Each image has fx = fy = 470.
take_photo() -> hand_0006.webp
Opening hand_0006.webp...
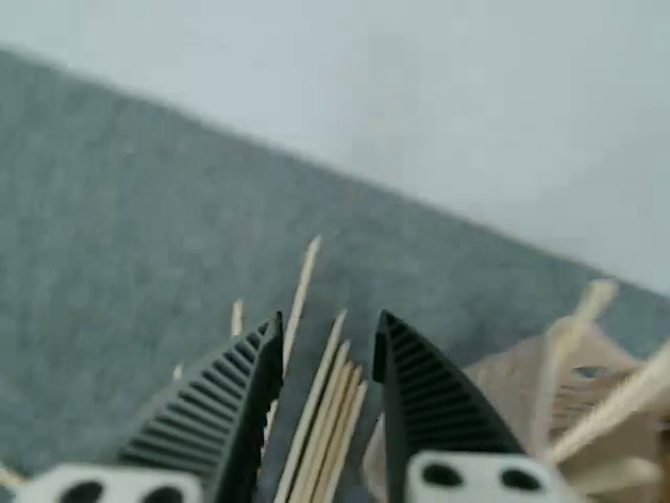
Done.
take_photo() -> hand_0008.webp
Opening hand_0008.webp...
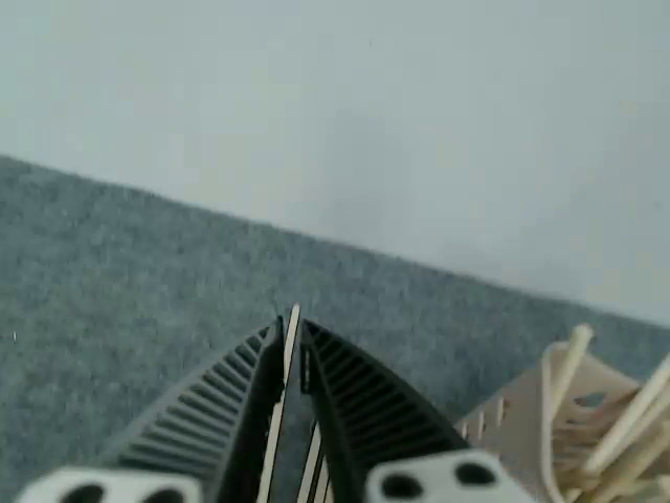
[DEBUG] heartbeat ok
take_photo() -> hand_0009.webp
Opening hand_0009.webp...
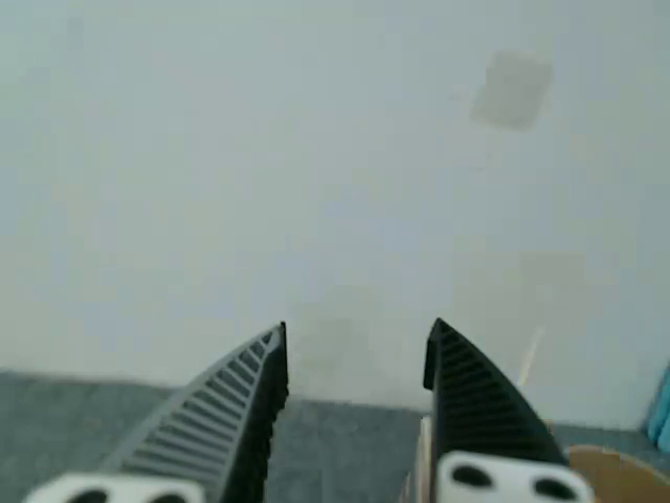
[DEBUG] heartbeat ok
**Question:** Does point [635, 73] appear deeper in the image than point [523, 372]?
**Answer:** No

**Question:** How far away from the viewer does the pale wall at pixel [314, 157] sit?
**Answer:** Somewhere near 16.3 in.

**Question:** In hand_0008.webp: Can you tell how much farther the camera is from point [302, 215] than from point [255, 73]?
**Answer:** By about 3.5 in.

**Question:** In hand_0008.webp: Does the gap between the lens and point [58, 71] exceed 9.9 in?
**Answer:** Yes

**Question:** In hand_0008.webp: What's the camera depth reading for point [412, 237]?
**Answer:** 17.4 in from the camera.

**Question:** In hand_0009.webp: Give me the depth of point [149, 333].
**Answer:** Looks like 19.1 in.

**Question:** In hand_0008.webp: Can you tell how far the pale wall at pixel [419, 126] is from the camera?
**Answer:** It's about 14.3 in away.

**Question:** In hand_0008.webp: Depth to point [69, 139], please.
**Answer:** The depth is 15.2 in.

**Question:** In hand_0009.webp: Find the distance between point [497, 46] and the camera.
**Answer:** 15.1 in.

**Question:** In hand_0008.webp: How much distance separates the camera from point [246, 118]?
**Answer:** Depth: 14.6 in.

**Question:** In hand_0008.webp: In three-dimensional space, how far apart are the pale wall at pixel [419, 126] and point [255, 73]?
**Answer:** Around 5.0 in.

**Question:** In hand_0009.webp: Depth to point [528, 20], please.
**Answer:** It's 14.8 in away.

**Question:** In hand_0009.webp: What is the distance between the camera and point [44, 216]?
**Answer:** It's roughly 16.6 in from the lens.

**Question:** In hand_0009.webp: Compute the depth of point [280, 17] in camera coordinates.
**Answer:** About 14.3 in from the camera.

